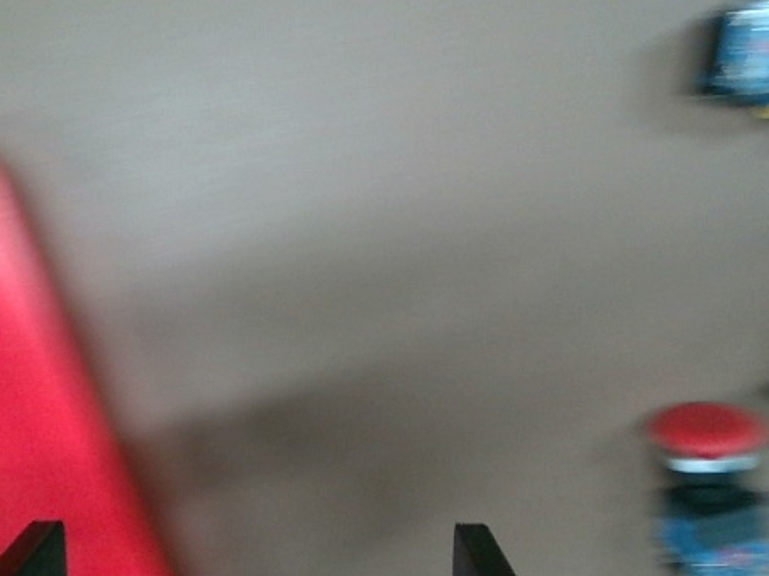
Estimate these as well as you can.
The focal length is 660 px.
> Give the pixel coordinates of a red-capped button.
(708, 468)
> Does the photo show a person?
no
